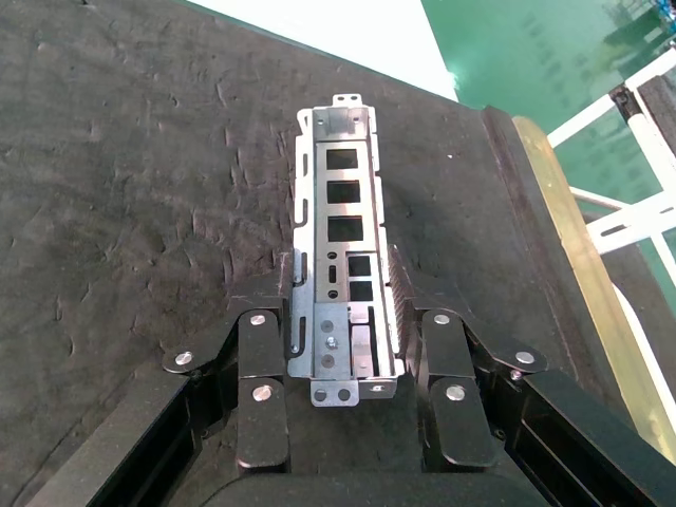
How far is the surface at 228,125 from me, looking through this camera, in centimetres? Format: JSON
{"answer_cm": 19.7}
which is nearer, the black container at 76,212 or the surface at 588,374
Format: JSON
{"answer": "black container at 76,212"}
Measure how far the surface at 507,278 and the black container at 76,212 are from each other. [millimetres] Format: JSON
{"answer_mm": 215}
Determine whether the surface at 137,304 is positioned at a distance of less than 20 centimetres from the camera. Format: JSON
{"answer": true}
